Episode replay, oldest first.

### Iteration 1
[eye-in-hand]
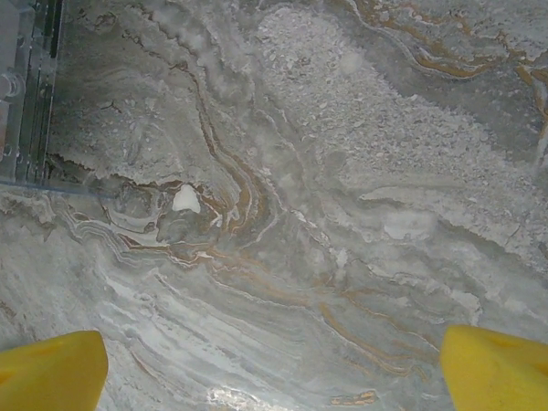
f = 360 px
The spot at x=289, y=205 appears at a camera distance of 20.2 centimeters.
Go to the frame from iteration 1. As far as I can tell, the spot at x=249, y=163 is 21.3 centimeters from the camera.

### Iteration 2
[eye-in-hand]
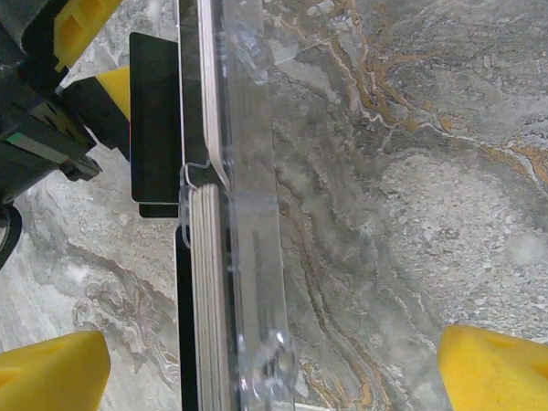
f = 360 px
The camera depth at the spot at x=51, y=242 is 34.6 centimeters.
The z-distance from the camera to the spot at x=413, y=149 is 16.6 centimeters.
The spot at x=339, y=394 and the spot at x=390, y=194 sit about 10.2 centimeters from each other.

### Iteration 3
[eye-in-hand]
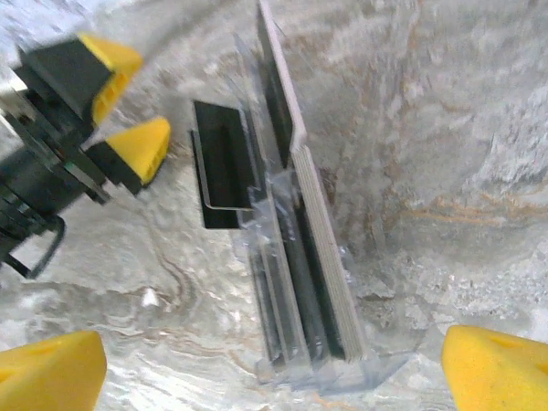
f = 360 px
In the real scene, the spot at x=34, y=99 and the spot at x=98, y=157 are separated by 11.2 centimeters, point to point.
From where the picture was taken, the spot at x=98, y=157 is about 33.6 centimeters away.
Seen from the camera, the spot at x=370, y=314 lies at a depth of 23.3 centimeters.

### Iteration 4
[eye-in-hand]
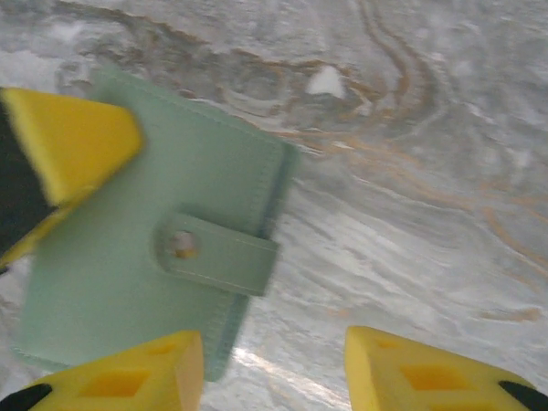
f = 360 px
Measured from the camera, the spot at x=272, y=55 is 21.7 centimeters away.
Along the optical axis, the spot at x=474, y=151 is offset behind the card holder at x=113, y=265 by 4.9 centimeters.
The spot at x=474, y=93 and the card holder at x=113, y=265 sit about 17.9 centimeters from each other.
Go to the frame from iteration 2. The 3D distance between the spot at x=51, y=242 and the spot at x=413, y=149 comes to 34.2 centimeters.
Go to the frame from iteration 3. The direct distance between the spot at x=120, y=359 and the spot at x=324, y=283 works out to 29.4 centimeters.

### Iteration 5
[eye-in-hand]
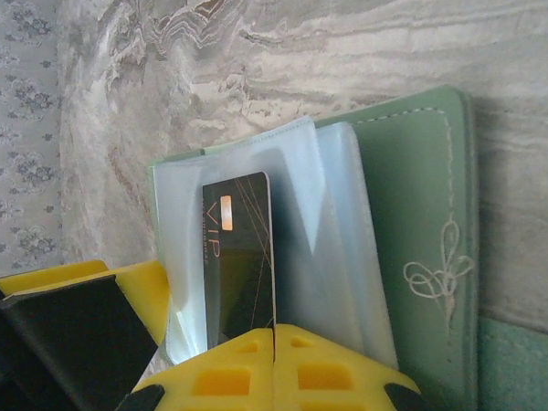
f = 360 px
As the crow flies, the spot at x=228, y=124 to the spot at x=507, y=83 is 9.4 centimeters.

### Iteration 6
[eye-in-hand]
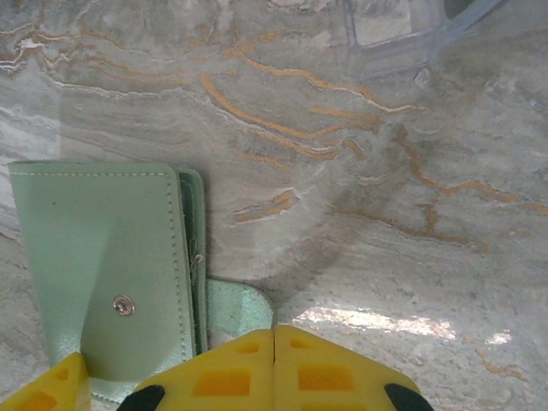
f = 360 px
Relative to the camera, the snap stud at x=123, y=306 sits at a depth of 13.1 centimeters.
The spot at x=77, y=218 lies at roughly 12.5 centimeters from the camera.
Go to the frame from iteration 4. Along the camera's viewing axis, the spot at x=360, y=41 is 19.7 centimeters out.
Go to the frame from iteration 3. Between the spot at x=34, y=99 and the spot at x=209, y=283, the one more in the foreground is the spot at x=34, y=99.
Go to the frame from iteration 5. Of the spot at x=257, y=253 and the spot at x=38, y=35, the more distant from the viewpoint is the spot at x=38, y=35.
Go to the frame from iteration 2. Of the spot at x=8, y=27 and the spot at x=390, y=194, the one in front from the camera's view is the spot at x=8, y=27.
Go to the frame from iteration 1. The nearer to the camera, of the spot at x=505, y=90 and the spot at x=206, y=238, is the spot at x=505, y=90.
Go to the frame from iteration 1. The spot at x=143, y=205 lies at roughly 24.1 centimeters from the camera.
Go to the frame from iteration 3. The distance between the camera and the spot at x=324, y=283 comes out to 13.5 centimeters.
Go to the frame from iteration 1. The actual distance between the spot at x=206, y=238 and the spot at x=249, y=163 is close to 5.3 centimeters.
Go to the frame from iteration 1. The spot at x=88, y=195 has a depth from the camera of 26.1 centimeters.
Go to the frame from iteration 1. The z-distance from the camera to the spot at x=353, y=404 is 17.9 centimeters.
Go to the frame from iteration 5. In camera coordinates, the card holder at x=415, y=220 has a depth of 7.1 centimeters.
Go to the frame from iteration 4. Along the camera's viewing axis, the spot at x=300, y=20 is 21.1 centimeters out.
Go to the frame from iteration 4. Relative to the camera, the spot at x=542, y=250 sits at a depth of 16.0 centimeters.
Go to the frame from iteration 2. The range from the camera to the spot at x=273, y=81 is 21.4 centimeters.
